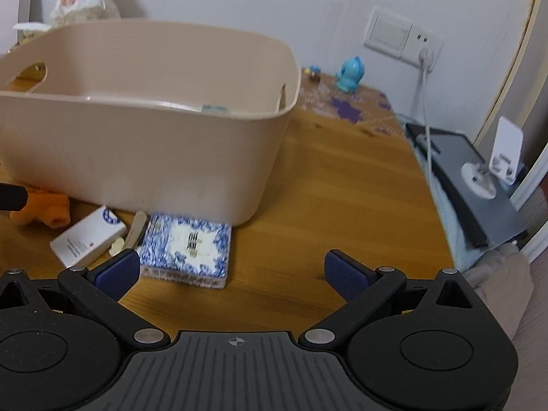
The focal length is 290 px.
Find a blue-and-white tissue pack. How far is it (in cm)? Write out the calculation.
Location: (180, 249)
Endpoints: (141, 243), (228, 257)
Size in pixels = √((228 - 141)² + (257 - 243)²) = 88 px
Actual size ≈ 6.2 cm
Depth = focal length × actual size / size in pixels = 290 × 6.2 / 88 = 20.4 cm
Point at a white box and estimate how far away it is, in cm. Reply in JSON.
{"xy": [83, 242], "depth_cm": 19.3}
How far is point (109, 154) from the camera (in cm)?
17.5
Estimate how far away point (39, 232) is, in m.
0.21
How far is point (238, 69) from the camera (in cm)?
31.5
